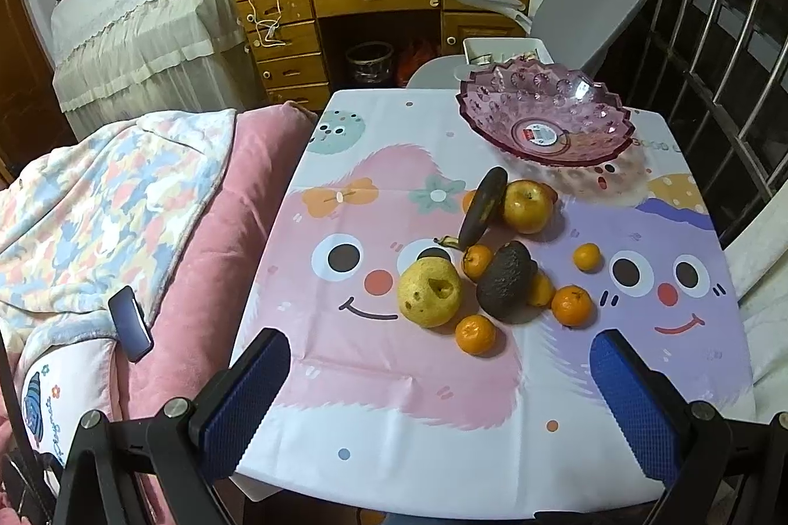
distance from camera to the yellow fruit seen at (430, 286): 35 cm
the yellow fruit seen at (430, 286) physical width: 6 cm
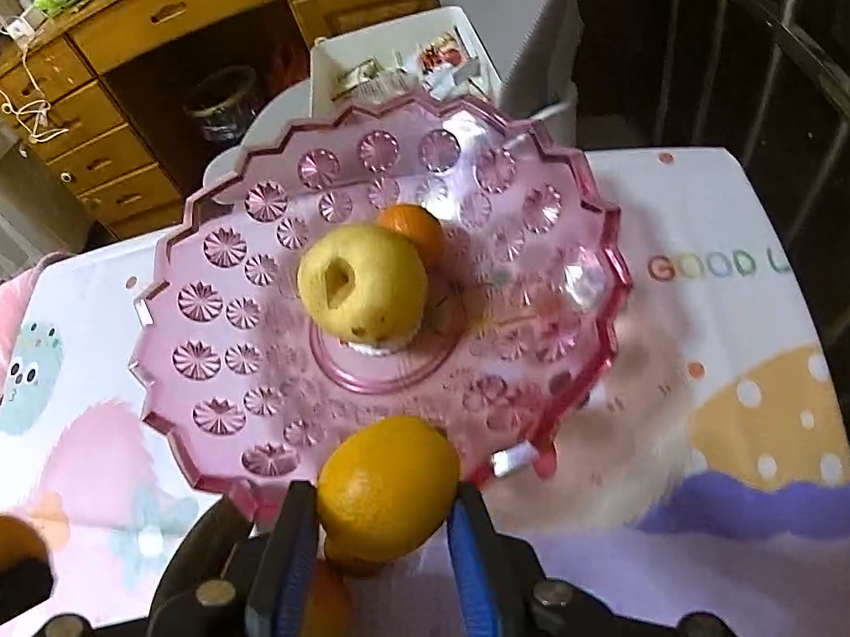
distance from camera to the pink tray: 29 cm
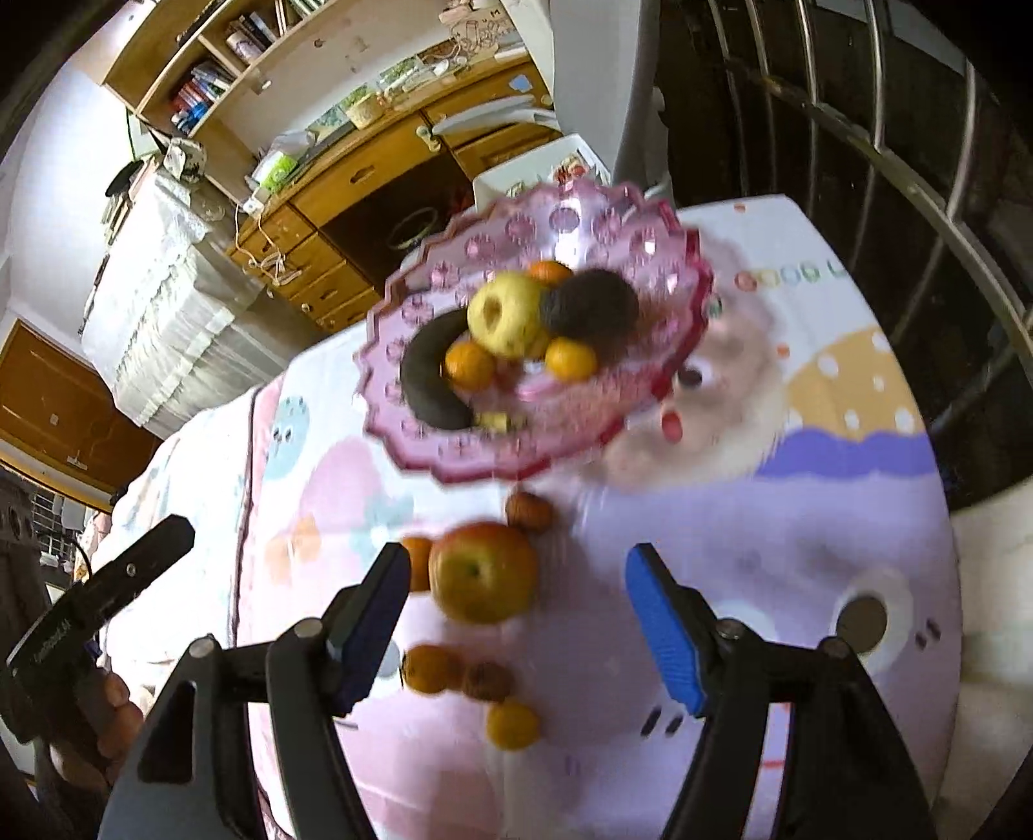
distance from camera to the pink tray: 30 cm
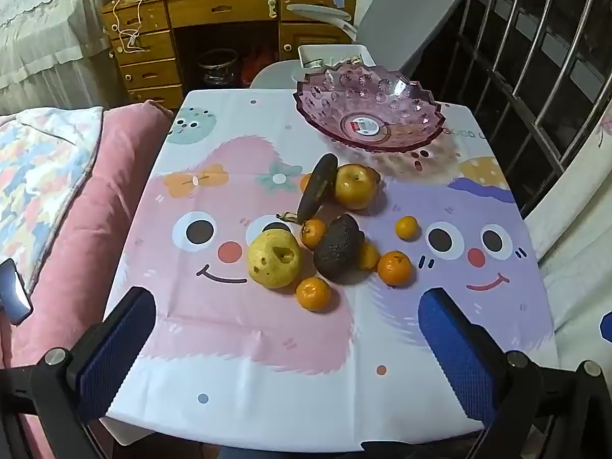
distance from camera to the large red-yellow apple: 42 cm
